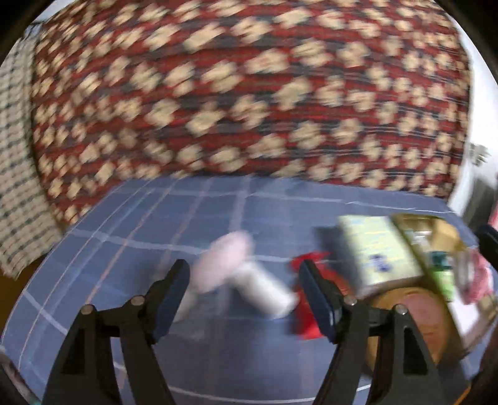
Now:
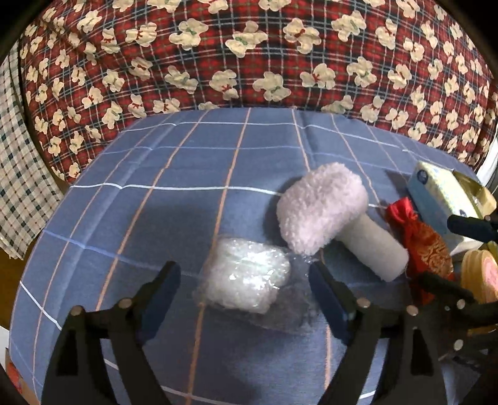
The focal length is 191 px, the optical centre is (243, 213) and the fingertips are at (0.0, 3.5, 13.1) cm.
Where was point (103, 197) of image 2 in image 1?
[92, 244]
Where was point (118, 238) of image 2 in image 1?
[100, 272]
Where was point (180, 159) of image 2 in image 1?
[149, 221]
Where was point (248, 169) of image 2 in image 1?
[192, 233]
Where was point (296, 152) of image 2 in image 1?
[229, 220]
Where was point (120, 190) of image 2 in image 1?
[105, 240]
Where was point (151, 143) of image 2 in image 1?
[131, 205]
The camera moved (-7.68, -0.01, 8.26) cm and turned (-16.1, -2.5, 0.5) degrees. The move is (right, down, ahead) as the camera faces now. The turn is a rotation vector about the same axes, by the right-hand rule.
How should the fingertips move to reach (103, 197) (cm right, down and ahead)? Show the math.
In image 1: (92, 244)
Lens distortion: too large to triangulate
Estimated depth: about 19.5 cm
Right of the camera: about -18.0 cm
Down from the camera: about -2.0 cm
Offset = (right, down, depth) - fingertips = (-18.0, -2.0, 19.5) - (0.0, 3.5, 13.1) = (-18.0, -5.5, 6.4) cm
Between the fingers? no
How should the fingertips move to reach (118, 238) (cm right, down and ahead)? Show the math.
In image 1: (100, 272)
Lens distortion: too large to triangulate
Estimated depth: about 15.6 cm
Right of the camera: about -12.2 cm
Down from the camera: about 2.5 cm
Offset = (right, down, depth) - fingertips = (-12.2, 2.5, 15.6) - (0.0, 3.5, 13.1) = (-12.2, -1.0, 2.5) cm
Between the fingers? no
